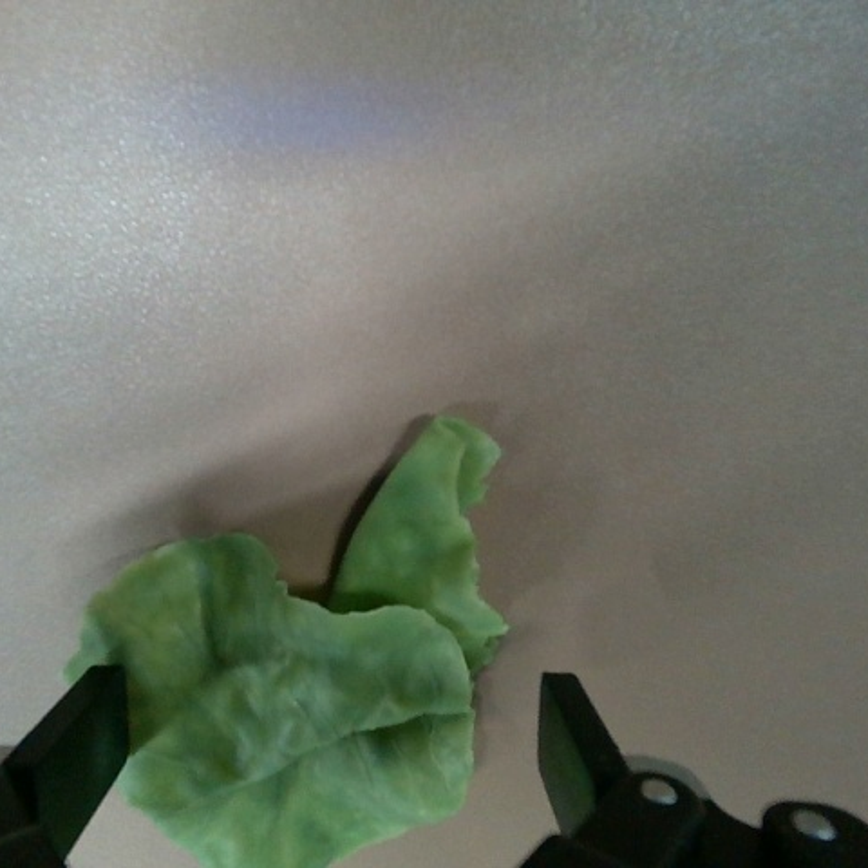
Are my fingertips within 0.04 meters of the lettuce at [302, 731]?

yep

